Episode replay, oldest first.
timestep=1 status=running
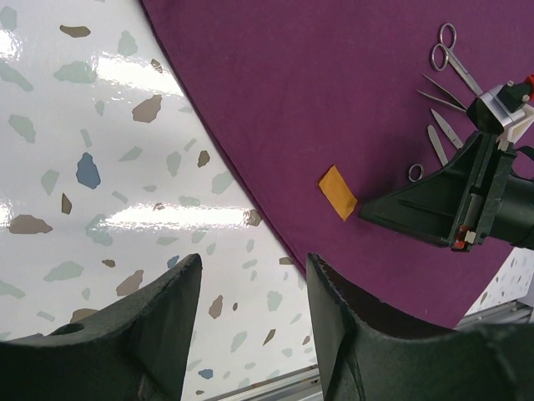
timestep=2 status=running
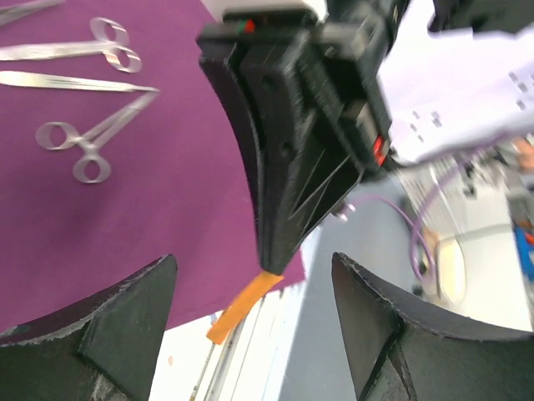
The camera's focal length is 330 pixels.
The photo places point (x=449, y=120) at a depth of 41 cm.
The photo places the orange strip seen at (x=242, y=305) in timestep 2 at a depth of 19 cm.
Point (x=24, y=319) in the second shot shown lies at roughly 22 cm from the camera.
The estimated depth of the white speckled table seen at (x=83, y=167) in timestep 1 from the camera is 19 cm.
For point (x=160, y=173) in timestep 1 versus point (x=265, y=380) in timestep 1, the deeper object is point (x=265, y=380) in timestep 1.
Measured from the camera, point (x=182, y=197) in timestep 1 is 23 cm away.
